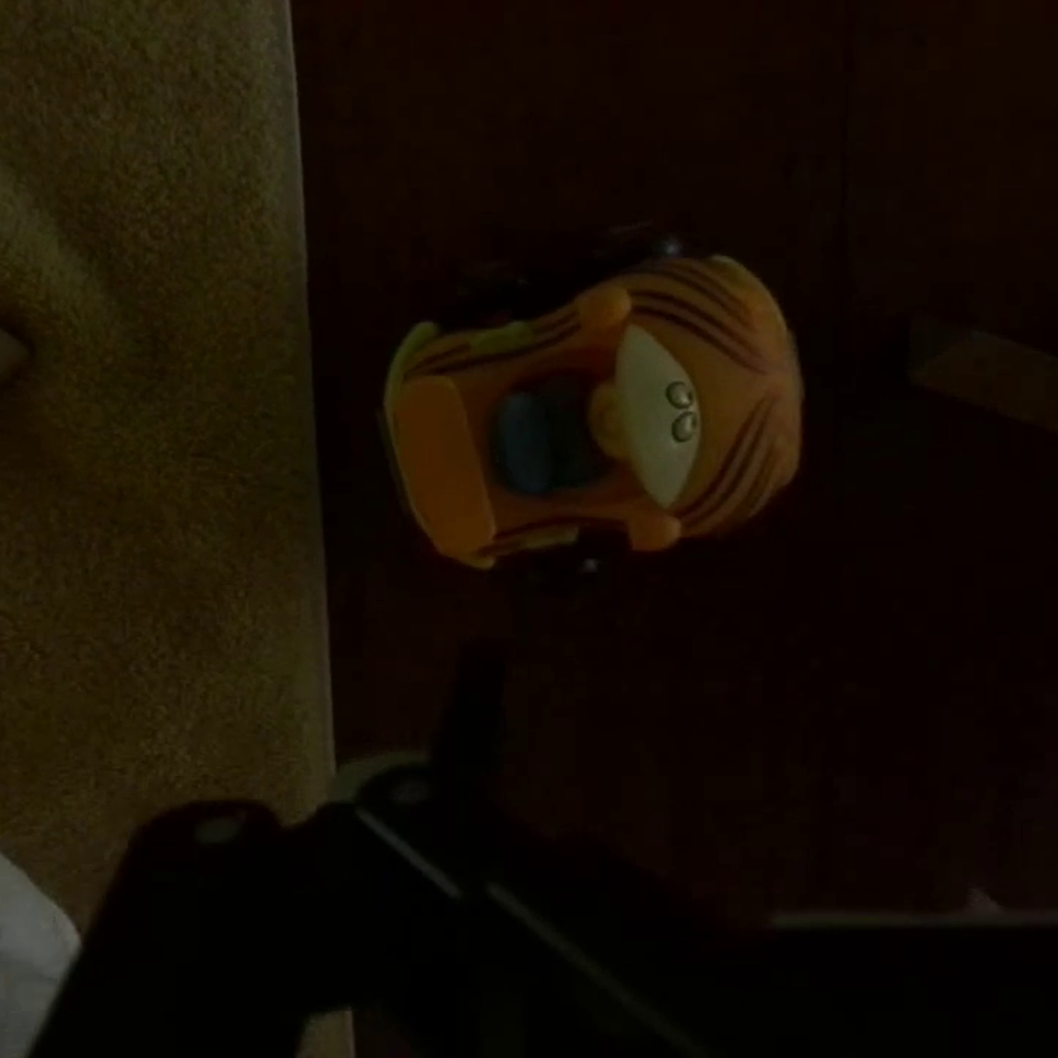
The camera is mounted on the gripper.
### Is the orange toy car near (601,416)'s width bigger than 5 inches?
No

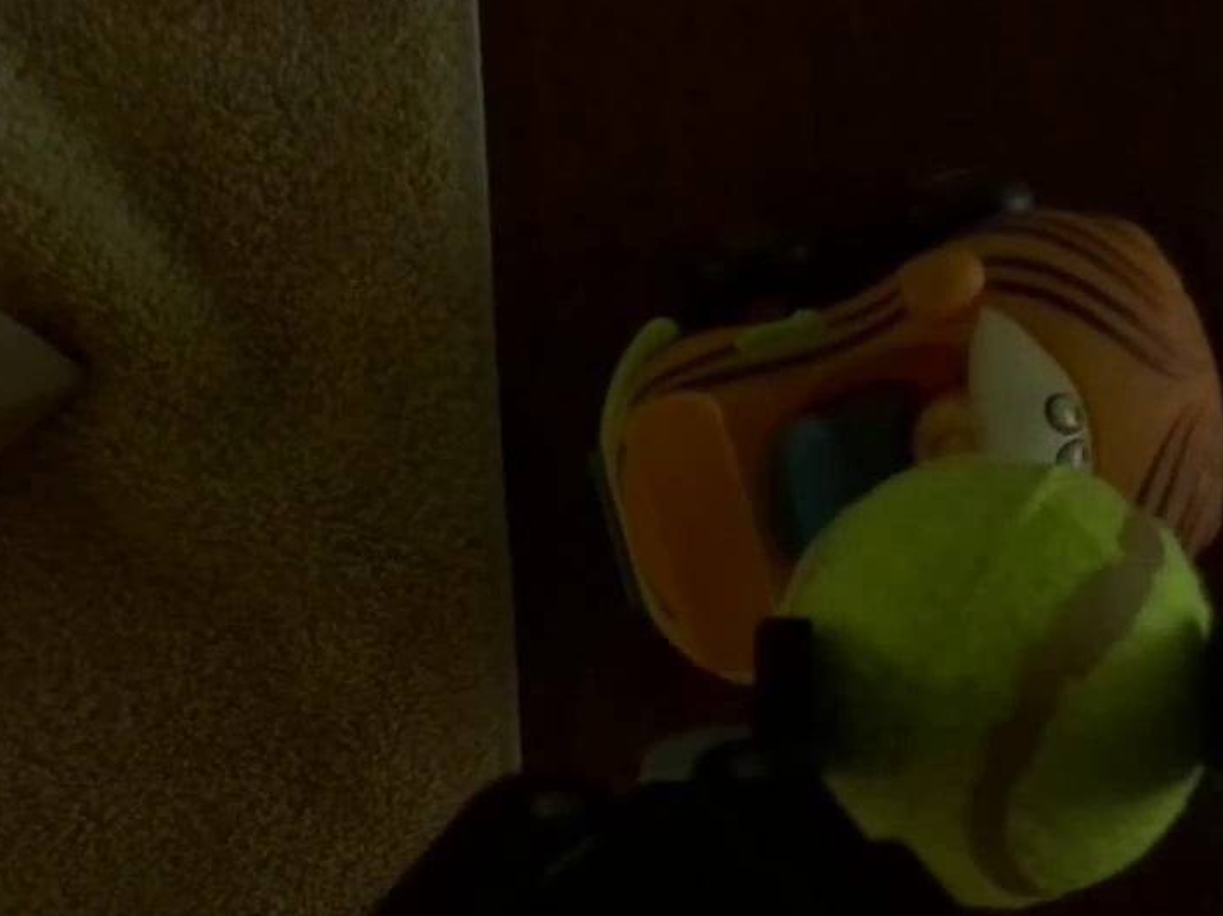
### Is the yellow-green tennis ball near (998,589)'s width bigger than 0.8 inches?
Yes

